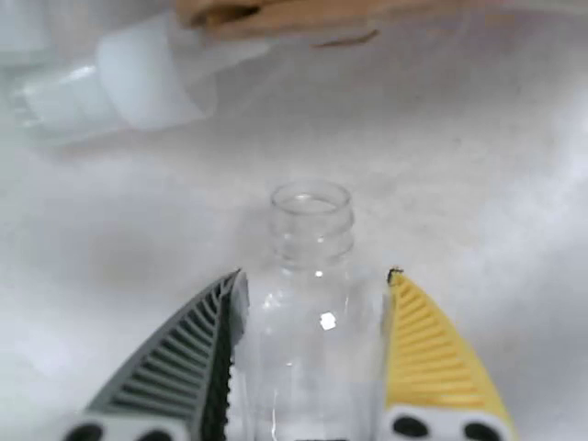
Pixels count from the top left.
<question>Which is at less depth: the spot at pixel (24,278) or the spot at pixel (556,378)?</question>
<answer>the spot at pixel (24,278)</answer>
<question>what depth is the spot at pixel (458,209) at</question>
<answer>13.8 centimetres</answer>
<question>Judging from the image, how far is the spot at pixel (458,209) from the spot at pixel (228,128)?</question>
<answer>7.9 centimetres</answer>
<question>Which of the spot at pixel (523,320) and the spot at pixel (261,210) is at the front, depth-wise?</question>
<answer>the spot at pixel (261,210)</answer>
